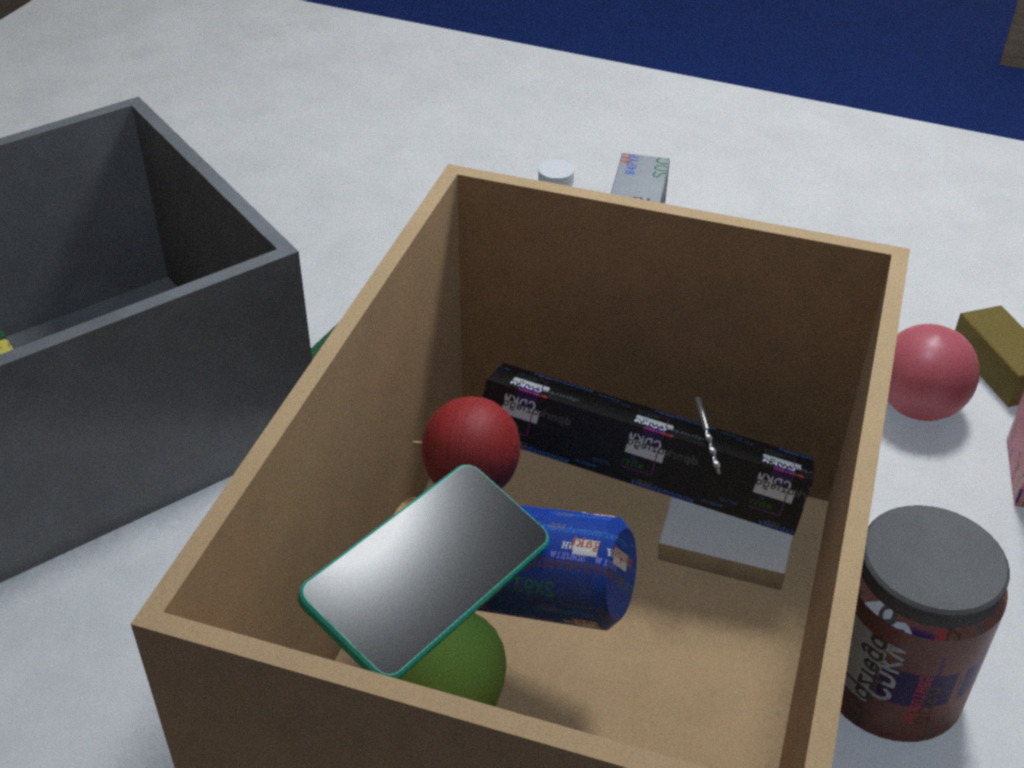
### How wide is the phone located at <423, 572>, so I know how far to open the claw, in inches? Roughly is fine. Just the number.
3

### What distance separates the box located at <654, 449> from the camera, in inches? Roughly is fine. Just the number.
32

